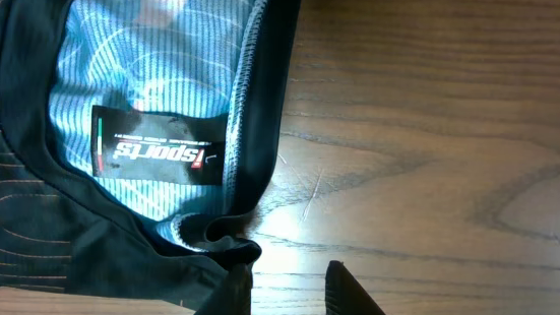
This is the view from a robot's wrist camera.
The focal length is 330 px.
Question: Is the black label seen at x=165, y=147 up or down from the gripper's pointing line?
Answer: up

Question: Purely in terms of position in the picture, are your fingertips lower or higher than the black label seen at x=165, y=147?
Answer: lower

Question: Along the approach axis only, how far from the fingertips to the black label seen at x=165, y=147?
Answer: 5.7 centimeters

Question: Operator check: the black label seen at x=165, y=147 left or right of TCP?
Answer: left

